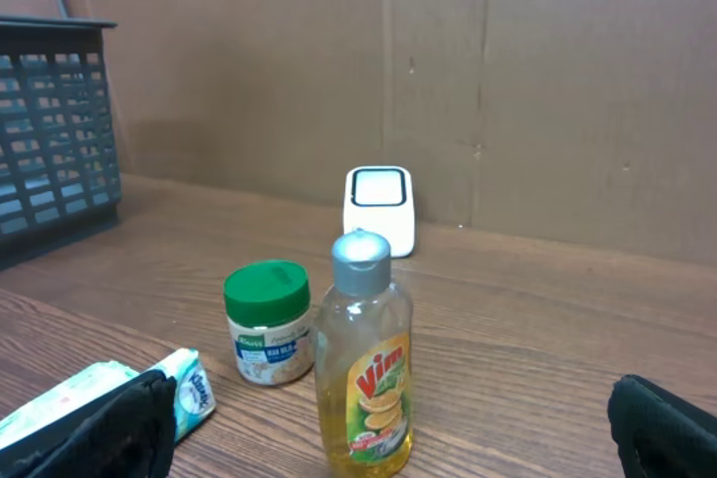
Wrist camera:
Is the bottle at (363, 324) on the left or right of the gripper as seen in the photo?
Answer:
Left.
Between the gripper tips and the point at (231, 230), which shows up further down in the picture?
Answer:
The gripper tips.
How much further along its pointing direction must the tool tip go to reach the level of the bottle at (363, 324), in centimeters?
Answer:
Approximately 11.6 centimeters.
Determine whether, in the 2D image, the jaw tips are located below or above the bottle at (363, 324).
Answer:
Below.
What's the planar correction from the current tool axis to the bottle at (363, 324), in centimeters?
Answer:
Left: 2.3 centimeters / down: 6.6 centimeters.
